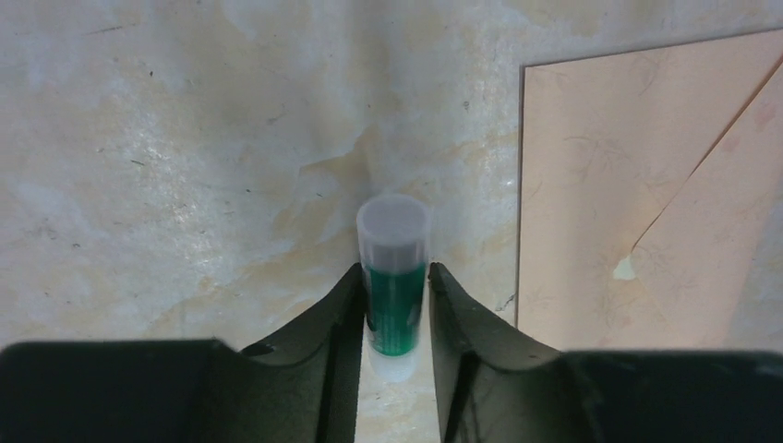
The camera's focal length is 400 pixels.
How much more forward travel do the fingers need to be level with the envelope at (654, 157)?
[a] 15 mm [b] 7 mm [c] 3 mm [d] 34 mm
Answer: d
Which way to the envelope at (654, 157) from the tool tip, left or right?
[a] right [b] left
Answer: a
Distance, please: fingertips to the green glue stick.
[a] 61 mm [b] 42 mm [c] 87 mm
Answer: b
